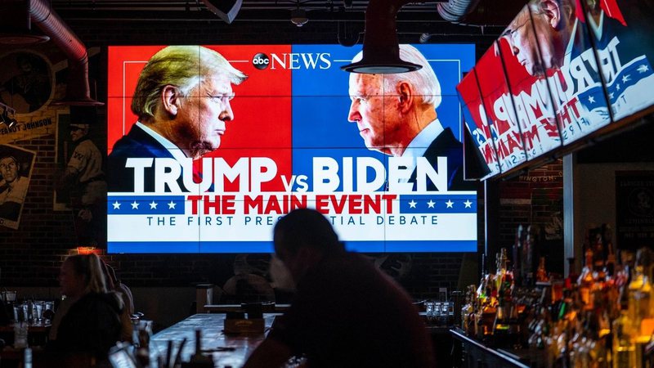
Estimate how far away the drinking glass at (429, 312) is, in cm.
818.0
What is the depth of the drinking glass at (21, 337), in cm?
693.4
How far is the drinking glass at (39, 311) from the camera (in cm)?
894.5
